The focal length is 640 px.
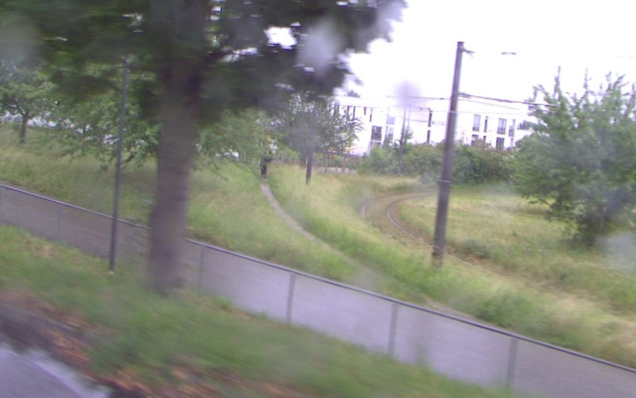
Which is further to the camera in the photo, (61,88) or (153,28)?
(61,88)

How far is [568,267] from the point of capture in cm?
2250

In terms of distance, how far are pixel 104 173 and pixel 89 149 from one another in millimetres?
2243

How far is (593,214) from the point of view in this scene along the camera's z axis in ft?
84.7

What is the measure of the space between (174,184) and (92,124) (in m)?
17.5

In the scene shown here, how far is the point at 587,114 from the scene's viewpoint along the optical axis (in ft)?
81.6

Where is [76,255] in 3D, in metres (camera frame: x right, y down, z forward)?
(-5.31, 1.18, 14.39)

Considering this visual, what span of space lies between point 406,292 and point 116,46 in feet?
37.4

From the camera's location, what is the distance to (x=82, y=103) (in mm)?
6610

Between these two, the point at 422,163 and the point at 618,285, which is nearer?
the point at 618,285

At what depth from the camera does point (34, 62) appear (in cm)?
632

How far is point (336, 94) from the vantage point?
675cm

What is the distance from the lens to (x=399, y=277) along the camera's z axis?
17812mm

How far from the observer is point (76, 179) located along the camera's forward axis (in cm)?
2161

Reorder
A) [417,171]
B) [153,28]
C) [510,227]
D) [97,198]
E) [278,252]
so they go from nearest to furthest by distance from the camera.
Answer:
[153,28] → [278,252] → [97,198] → [510,227] → [417,171]

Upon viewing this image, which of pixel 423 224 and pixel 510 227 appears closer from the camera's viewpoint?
pixel 423 224

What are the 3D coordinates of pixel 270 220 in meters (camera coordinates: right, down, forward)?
(-1.37, 0.60, 18.89)

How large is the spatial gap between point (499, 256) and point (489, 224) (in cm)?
988

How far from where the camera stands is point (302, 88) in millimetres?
6994

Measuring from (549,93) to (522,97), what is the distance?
6.08 m

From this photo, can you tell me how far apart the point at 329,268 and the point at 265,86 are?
10.9 metres

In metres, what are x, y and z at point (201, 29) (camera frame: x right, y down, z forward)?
(-1.09, -1.53, 5.96)

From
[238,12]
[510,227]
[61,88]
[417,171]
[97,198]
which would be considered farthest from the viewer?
[417,171]
